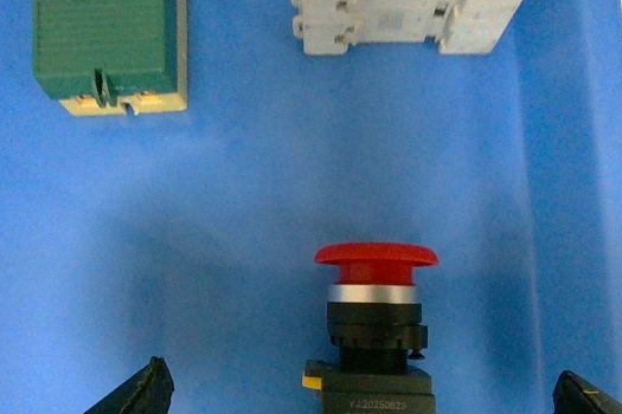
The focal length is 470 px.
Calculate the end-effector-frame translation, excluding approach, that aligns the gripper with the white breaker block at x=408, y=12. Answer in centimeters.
Right 2.4 centimeters / up 6.5 centimeters.

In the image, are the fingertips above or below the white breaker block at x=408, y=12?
Below.

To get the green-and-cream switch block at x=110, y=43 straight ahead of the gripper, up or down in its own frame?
Up.

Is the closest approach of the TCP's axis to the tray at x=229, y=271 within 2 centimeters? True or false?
False.

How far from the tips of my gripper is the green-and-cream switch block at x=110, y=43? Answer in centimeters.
13.0 centimeters.

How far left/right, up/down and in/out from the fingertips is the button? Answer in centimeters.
Right 0.8 centimeters / down 2.4 centimeters / forward 1.7 centimeters.

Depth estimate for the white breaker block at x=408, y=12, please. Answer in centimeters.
16.2 centimeters.

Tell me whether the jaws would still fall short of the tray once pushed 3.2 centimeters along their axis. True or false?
True.

